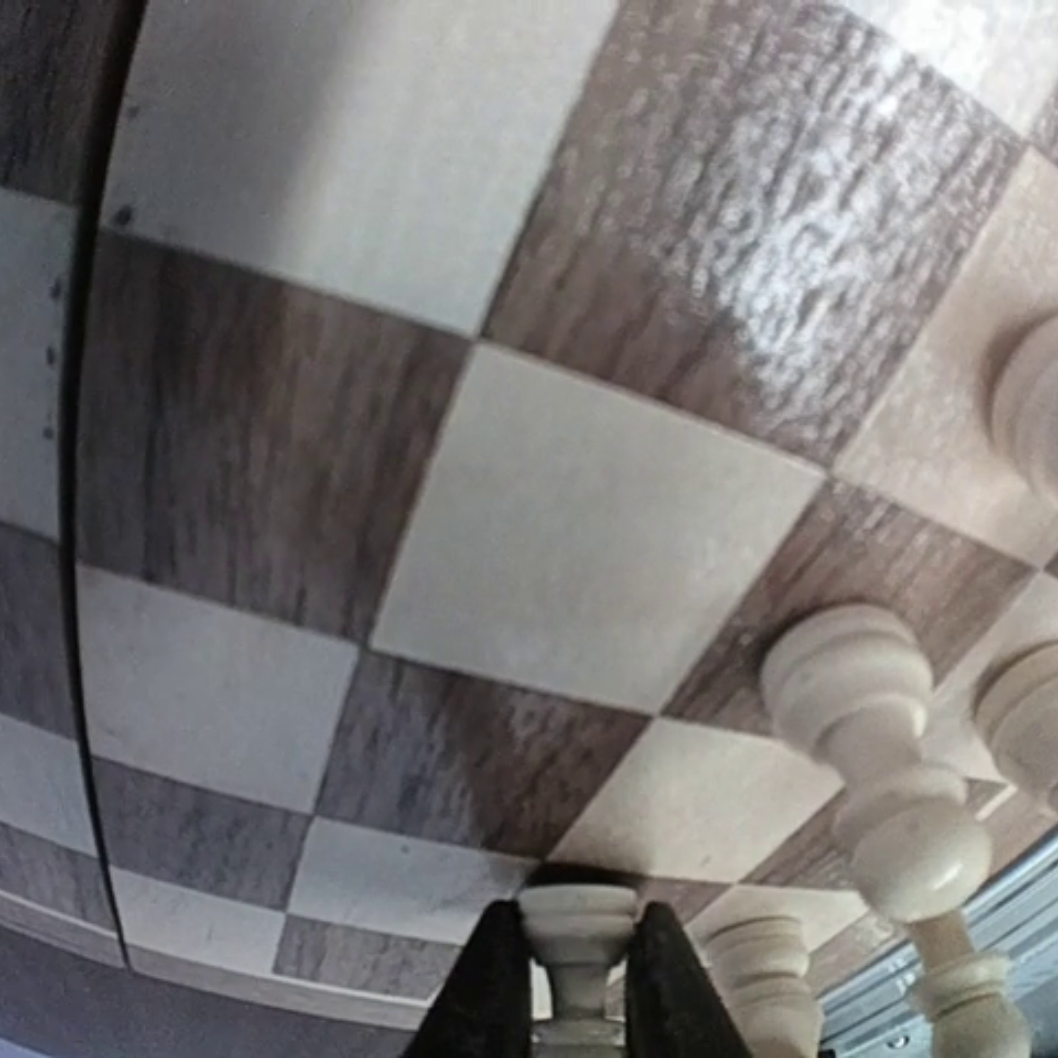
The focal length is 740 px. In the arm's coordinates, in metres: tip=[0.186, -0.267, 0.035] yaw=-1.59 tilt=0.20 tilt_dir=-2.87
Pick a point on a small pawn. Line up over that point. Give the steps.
Small pawn: pixel (1048, 715)
Going straight down, the gripper lands at: (579, 936)
Gap right in the image: about 0.050 m
Gap up in the image: about 0.044 m
Image right, in the arm's axes = (cos(yaw), sin(yaw)) = (cos(-1.59), sin(-1.59)) = (-0.019, -1.000)
Image up, in the arm's axes = (-sin(yaw), cos(yaw)) = (1.000, -0.019)
Move = gap right * image right + gap up * image up = 0.050 * (-0.019, -1.000) + 0.044 * (1.000, -0.019) = (0.043, -0.051) m
Target = tip + move = (0.186, -0.267) + (0.043, -0.051) = (0.229, -0.318) m
Length of the move = sqrt(0.043^2 + (-0.051)^2) = 0.067 m
Lined up already (within 0.02 m)? 0.067 >= 0.02, so no
